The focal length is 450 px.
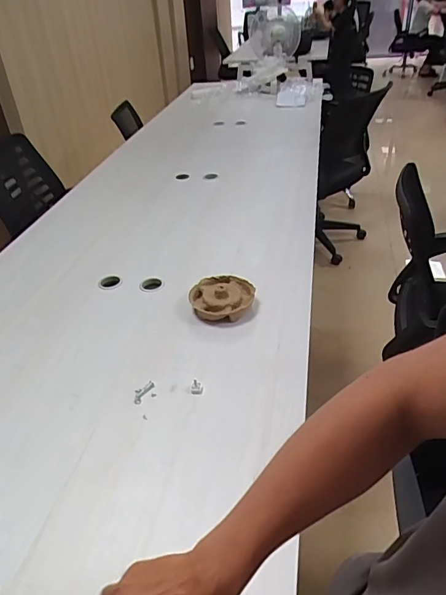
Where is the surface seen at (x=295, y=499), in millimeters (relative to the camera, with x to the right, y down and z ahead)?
(64, 180, 402)

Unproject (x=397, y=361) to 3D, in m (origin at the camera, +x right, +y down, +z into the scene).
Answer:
(0.156, 0.057, 0.403)

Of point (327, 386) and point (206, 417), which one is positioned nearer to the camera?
point (206, 417)

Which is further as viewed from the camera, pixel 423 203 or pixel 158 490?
pixel 423 203

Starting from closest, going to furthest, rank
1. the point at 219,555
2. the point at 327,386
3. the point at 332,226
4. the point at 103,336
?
the point at 219,555, the point at 103,336, the point at 327,386, the point at 332,226

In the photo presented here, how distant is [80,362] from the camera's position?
3.281 feet

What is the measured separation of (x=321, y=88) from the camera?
232.9 cm

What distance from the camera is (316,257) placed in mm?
2468

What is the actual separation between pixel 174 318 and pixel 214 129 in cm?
127.4

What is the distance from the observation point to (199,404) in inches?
35.17

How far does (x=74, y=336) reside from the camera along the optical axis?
1.085 meters

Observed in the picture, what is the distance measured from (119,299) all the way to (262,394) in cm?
47.5

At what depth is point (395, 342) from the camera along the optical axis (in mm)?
1277

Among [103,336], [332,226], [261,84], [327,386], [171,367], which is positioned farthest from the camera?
[332,226]

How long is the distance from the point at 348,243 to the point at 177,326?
67.65 inches

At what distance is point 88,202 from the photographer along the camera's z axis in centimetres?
181.3

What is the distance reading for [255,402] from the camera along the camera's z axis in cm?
89.3

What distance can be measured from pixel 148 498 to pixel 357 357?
5.264 ft

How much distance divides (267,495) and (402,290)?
1.231 m

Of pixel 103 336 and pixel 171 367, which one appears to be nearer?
pixel 171 367

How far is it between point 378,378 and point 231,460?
1.543 ft

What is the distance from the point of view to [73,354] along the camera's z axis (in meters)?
1.025

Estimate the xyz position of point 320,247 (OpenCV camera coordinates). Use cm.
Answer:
(54.3, -27.7, 249.5)
